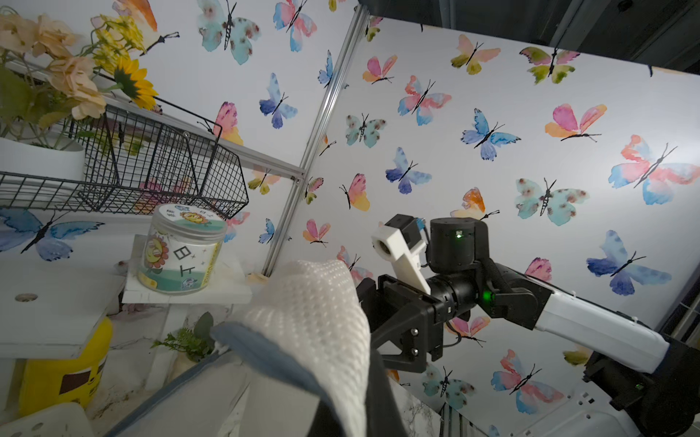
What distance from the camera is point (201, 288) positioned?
1.104ft

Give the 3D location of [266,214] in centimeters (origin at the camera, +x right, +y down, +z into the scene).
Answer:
(-29.5, -2.7, 83.3)

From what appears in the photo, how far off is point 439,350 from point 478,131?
2.037 feet

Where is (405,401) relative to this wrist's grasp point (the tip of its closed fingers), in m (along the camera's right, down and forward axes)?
(0.139, 0.400, 0.564)

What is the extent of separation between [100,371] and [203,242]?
0.808 feet

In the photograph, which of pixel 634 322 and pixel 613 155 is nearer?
pixel 634 322

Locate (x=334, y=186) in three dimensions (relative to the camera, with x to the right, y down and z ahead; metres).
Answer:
(-0.065, -0.116, 0.855)

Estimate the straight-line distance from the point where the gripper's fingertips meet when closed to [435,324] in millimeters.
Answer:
175

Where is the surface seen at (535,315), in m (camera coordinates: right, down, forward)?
(0.214, 0.102, 0.288)

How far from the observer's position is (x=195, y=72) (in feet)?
1.643

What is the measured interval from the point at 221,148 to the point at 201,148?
44 mm

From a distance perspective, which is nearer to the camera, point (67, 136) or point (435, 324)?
point (435, 324)

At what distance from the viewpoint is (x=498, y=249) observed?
2.151 feet

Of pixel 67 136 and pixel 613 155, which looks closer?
pixel 67 136

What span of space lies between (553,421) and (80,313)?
69.4 centimetres

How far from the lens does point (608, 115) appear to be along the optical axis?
1.887ft

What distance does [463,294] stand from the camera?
0.300 m

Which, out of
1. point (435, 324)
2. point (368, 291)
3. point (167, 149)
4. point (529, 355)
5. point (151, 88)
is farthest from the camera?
point (529, 355)

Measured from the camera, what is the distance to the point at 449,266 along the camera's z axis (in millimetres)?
306

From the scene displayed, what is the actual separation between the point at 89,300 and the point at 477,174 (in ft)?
2.673

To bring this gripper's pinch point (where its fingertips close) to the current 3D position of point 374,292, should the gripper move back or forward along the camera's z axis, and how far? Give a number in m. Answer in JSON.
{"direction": "forward", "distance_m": 0.201}

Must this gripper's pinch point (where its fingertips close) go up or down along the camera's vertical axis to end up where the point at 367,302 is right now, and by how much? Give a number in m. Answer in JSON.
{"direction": "down", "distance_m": 0.037}

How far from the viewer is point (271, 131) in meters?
0.718

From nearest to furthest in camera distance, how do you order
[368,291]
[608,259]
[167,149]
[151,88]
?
[368,291] → [151,88] → [167,149] → [608,259]

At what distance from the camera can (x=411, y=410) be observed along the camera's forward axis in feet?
2.100

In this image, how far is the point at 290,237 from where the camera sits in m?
0.922

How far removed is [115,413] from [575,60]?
1.123 metres
